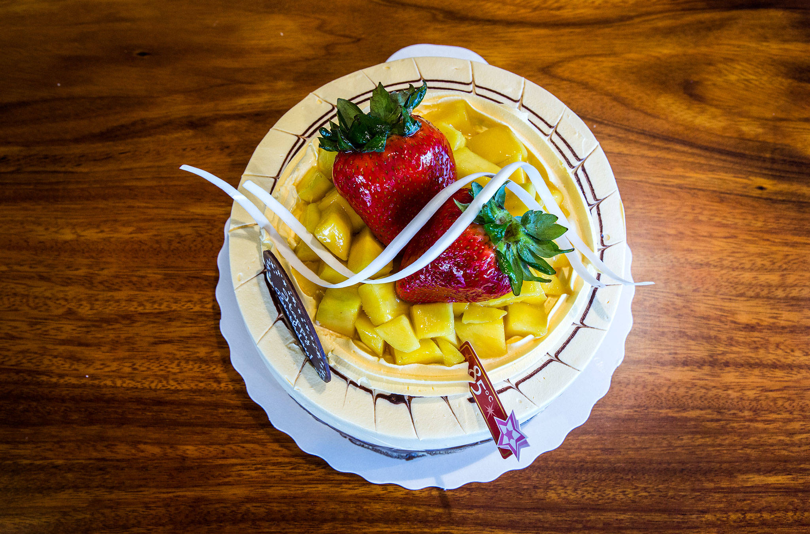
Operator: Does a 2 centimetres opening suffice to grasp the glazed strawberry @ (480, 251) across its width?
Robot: No
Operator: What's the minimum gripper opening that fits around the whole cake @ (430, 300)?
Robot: Around 16.4 centimetres
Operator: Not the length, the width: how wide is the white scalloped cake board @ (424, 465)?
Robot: Around 15.8 centimetres
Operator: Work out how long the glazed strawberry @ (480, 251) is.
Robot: Around 6.2 centimetres
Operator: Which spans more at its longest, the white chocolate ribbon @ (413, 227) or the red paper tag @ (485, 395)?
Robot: The white chocolate ribbon
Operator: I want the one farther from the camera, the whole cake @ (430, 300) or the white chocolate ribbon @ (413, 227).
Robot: The whole cake
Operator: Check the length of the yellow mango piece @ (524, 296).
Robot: Around 2.5 centimetres
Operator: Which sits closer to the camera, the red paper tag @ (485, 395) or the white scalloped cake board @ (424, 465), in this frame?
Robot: The red paper tag
